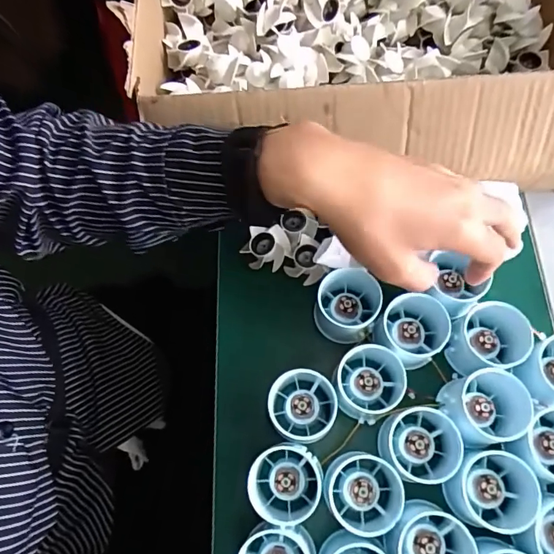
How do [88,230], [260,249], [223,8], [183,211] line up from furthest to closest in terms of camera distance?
[223,8] > [260,249] > [88,230] > [183,211]

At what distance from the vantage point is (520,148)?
1.263 feet

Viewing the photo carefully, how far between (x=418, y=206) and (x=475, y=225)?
40mm

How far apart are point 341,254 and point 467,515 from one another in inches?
8.69

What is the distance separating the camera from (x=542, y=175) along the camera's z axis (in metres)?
0.406

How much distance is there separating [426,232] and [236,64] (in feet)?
0.884

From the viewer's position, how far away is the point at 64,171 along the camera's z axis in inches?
12.73

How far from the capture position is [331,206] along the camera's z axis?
10.43 inches

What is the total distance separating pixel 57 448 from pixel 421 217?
414mm

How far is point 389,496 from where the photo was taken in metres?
0.356

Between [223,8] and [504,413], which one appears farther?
[223,8]

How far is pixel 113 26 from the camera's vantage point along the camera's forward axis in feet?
3.392

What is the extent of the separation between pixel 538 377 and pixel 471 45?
32.5 cm

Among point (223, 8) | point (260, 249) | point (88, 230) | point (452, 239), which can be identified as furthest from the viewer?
point (223, 8)

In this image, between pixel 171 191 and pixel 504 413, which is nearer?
pixel 171 191

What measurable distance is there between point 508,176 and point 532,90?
0.073 meters

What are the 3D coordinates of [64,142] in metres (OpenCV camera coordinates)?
(-0.151, -0.095, 0.327)

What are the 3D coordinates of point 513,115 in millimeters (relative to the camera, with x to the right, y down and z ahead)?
(189, -129, 369)

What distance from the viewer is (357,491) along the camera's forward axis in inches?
13.27

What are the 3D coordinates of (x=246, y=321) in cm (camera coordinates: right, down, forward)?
(-3.0, 4.3, 45.0)

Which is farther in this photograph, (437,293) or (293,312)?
(293,312)

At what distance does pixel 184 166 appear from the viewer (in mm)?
300

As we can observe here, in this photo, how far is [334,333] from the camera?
0.392m
